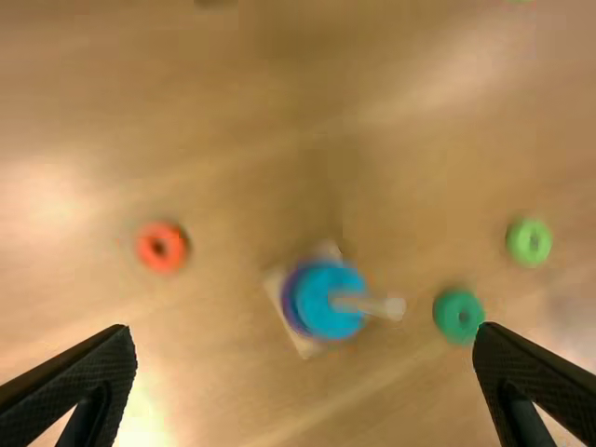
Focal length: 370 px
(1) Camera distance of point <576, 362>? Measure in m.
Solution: 0.445
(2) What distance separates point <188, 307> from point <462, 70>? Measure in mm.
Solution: 449
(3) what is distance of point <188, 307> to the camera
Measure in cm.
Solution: 35.3
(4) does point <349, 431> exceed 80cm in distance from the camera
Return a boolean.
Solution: False
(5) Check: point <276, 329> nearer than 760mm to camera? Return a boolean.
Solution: True
